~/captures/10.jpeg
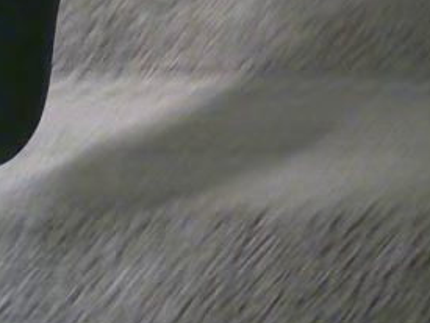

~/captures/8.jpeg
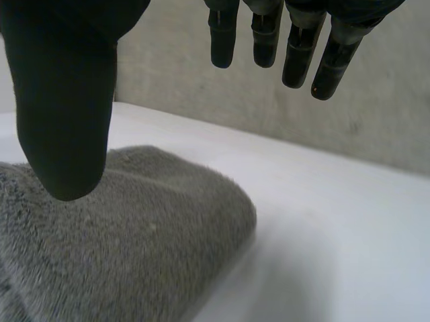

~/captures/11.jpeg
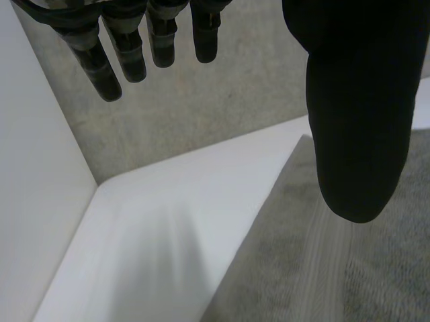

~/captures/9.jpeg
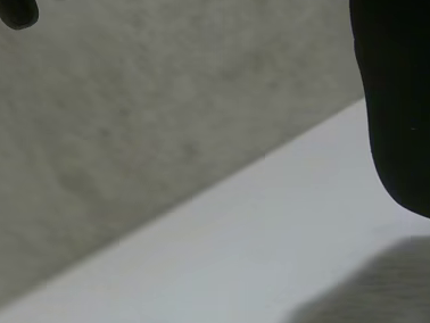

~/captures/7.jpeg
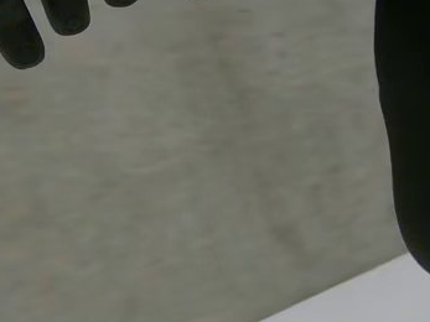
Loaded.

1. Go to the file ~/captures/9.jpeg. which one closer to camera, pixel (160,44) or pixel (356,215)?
Pixel (356,215) is the nearer one.
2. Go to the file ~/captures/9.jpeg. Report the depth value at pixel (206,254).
About 545 millimetres.
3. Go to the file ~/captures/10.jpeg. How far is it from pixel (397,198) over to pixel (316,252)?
It's about 19 millimetres.
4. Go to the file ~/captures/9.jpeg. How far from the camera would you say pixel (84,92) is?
620 millimetres.
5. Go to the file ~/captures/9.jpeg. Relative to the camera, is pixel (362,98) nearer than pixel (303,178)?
No
